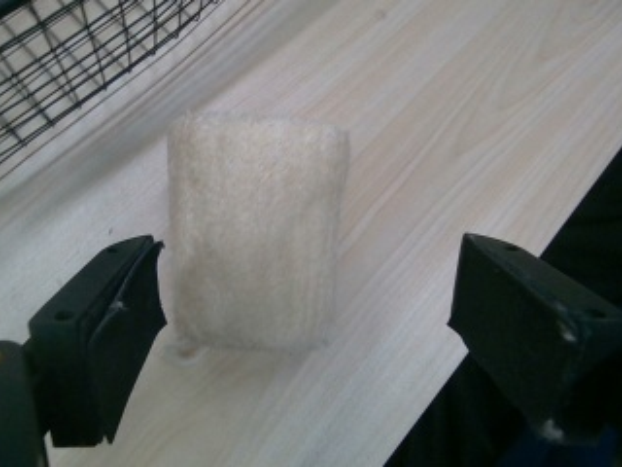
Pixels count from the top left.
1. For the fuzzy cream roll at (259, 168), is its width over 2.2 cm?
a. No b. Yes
b
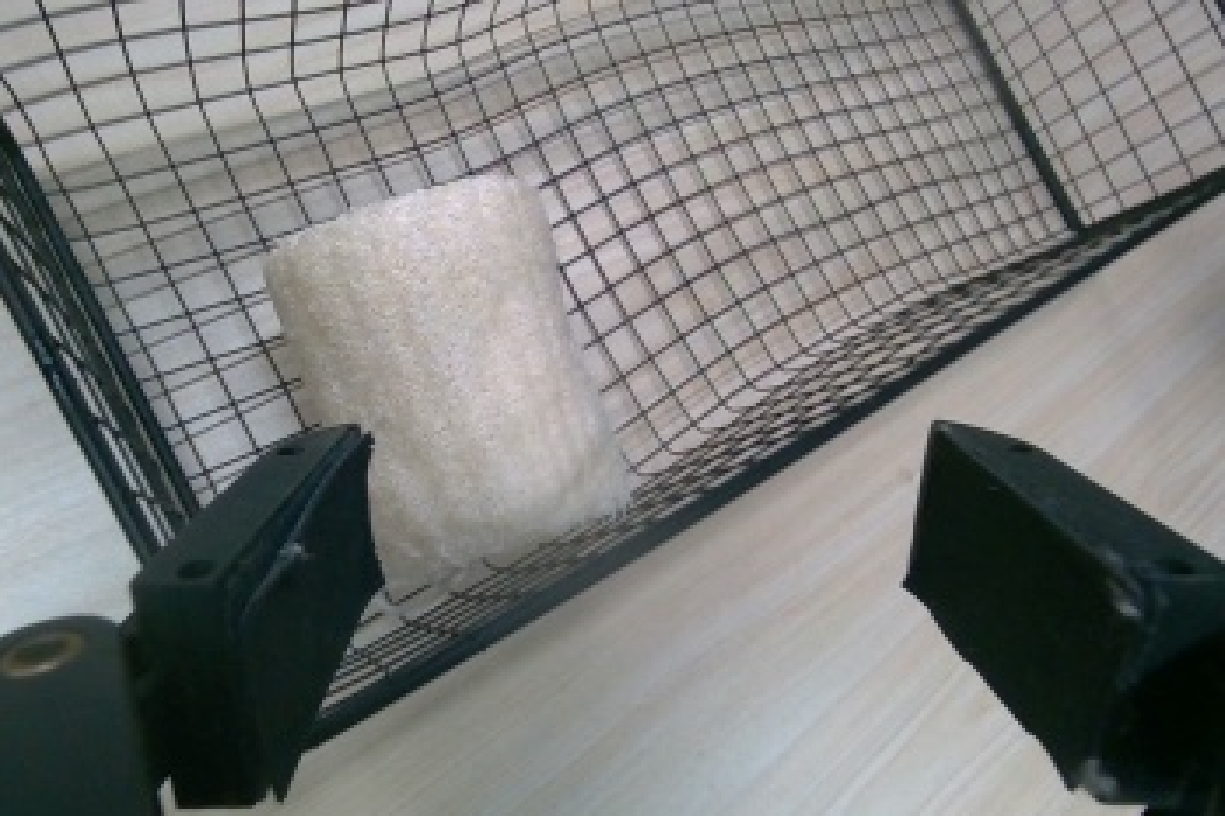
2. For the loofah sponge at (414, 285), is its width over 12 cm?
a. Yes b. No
b
